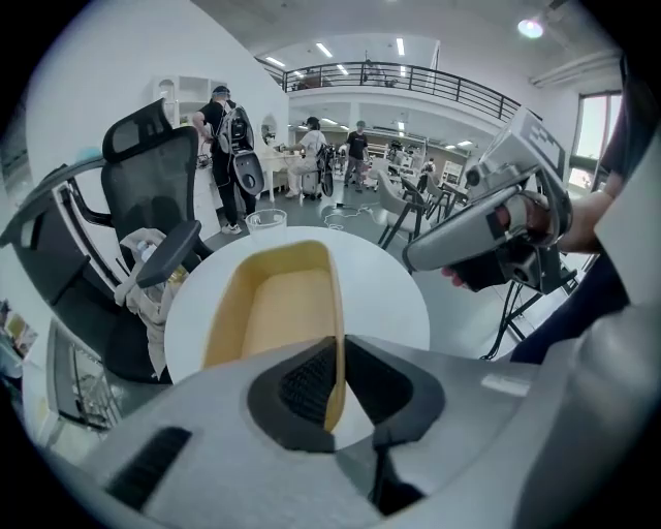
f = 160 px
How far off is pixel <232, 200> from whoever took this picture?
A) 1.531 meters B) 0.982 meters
A
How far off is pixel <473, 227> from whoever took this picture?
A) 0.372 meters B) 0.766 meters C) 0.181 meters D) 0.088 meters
D
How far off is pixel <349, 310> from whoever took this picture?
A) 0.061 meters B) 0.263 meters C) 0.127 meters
B
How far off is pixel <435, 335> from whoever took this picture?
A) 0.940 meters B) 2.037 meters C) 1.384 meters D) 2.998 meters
A
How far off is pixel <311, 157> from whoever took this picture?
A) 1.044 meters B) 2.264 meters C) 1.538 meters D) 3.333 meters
B
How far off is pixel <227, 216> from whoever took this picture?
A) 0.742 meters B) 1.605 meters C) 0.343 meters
B
